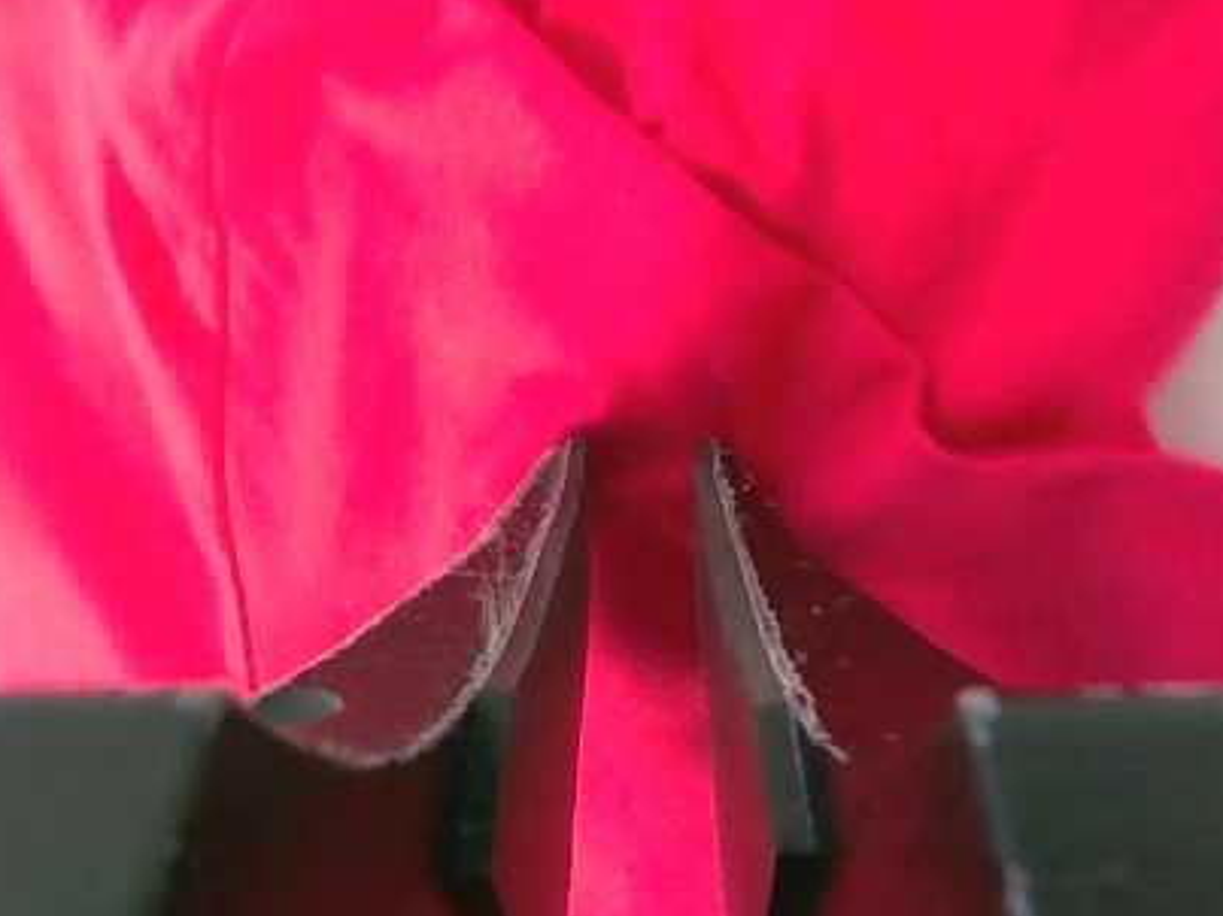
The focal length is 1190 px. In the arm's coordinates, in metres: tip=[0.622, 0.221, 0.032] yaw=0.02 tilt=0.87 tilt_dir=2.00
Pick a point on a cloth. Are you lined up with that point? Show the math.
Cloth: at (787, 65)
Spot straight below the gripper: (640, 477)
Gap right in the image ≈ 0.021 m
Gap up in the image ≈ 0.050 m
Image right, in the arm's axes = (cos(yaw), sin(yaw)) = (cos(0.02), sin(0.02)) = (1.000, 0.020)
Image up, in the arm's axes = (-sin(yaw), cos(yaw)) = (-0.020, 1.000)
Move = gap right × image right + gap up × image up = 0.021 × (1.000, 0.020) + 0.050 × (-0.020, 1.000) = (0.020, 0.050) m
Goal = tip + move = (0.622, 0.221) + (0.020, 0.050) = (0.642, 0.271) m
Distance to move = √(0.020² + 0.050²) = 0.054 m
Lined up (within 0.02 m)? 0.054 ≥ 0.02, so no
